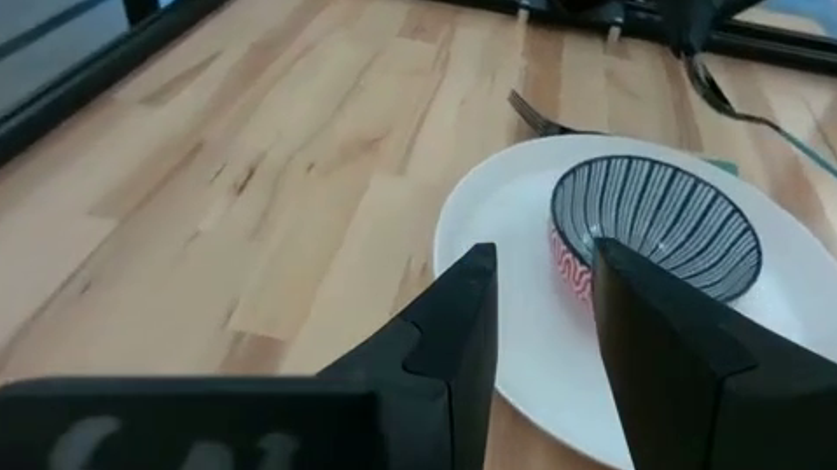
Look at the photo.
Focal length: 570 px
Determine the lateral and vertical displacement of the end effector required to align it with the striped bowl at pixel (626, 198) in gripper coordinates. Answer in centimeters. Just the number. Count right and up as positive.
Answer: (7.8, -8.9)
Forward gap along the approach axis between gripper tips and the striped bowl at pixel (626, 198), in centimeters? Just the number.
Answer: 24.5
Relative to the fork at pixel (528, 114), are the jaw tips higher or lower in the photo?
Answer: Lower
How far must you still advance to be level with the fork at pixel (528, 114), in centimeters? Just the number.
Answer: 38.2
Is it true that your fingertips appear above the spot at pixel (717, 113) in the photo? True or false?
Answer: False
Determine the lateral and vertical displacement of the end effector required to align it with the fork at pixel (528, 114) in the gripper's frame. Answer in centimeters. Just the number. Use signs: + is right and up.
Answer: (2.2, -6.9)
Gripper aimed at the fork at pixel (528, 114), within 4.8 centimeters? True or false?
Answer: False
